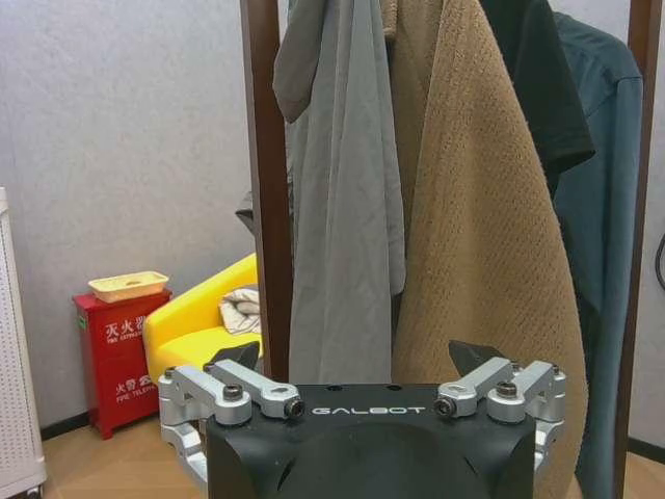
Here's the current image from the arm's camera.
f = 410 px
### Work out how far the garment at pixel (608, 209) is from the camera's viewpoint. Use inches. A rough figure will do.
20

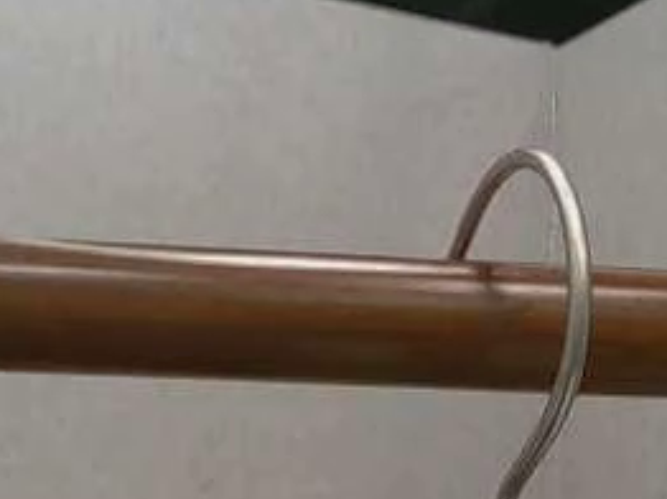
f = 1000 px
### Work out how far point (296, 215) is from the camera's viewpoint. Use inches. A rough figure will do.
38

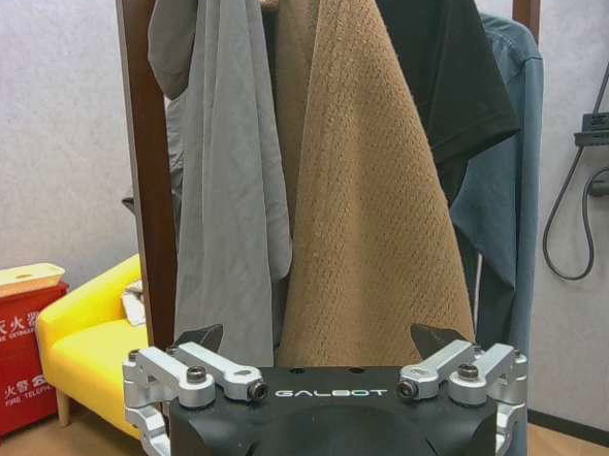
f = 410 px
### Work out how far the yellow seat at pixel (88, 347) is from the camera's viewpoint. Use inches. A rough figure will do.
59

